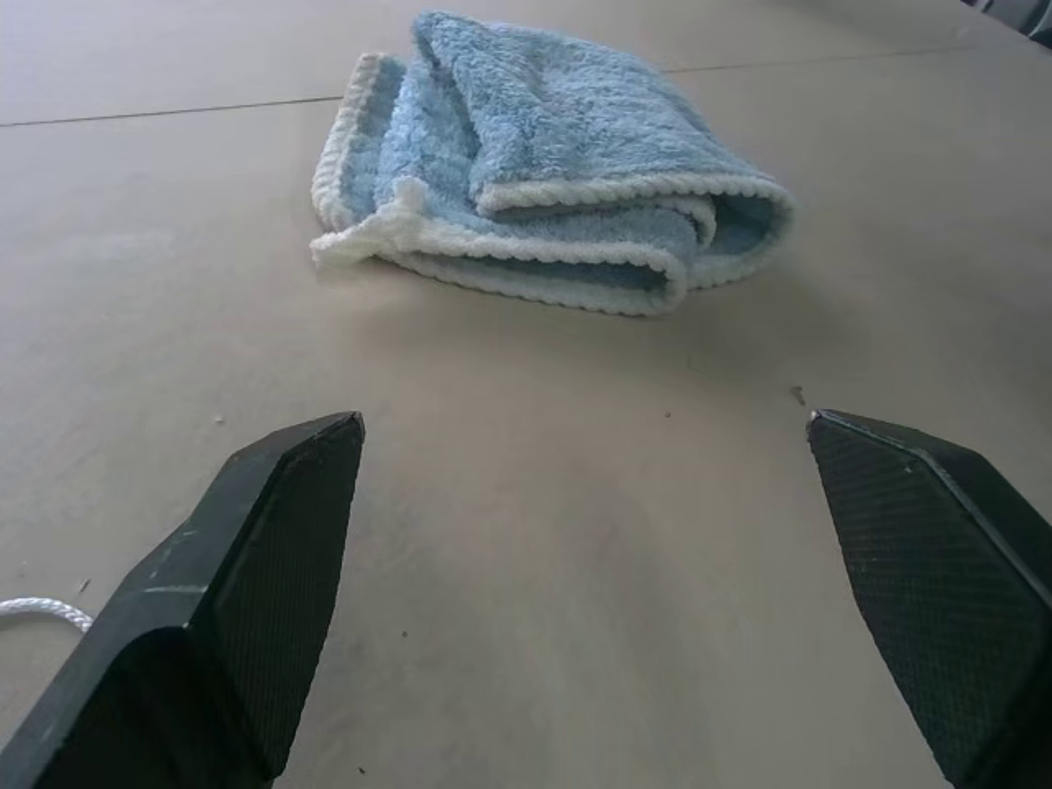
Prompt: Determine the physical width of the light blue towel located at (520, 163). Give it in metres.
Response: Around 0.167 m.

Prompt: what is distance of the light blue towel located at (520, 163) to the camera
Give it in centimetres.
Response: Around 20.4 cm.

